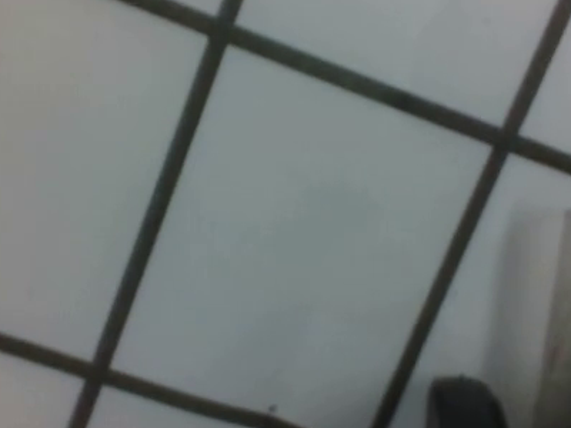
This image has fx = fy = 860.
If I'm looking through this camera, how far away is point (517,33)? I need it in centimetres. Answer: 10.5 centimetres
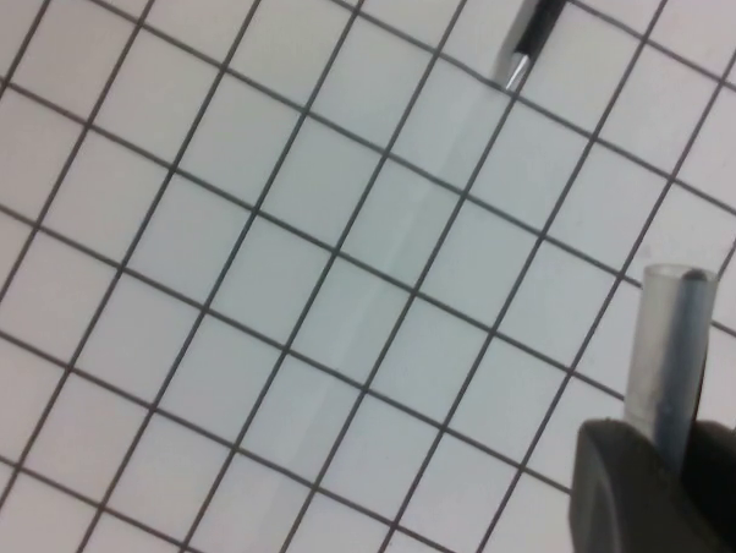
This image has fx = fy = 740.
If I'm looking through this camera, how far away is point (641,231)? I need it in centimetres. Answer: 32.1 centimetres
